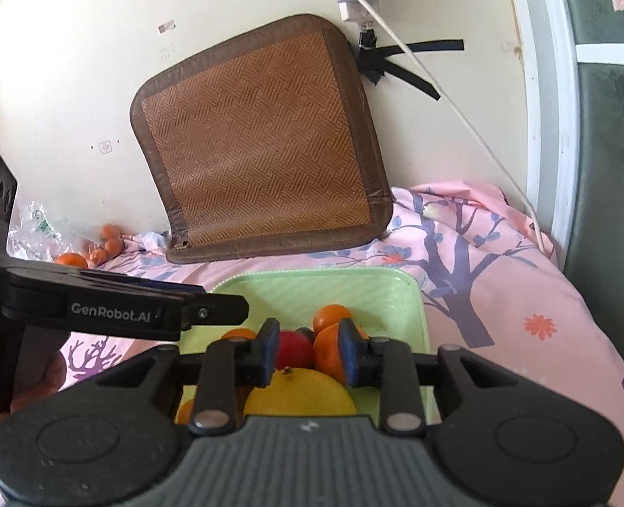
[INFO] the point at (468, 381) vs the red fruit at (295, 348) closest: the point at (468, 381)
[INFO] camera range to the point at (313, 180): 19.1 inches
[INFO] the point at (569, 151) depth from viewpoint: 12.5 inches
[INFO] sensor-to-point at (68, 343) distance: 12.5 inches
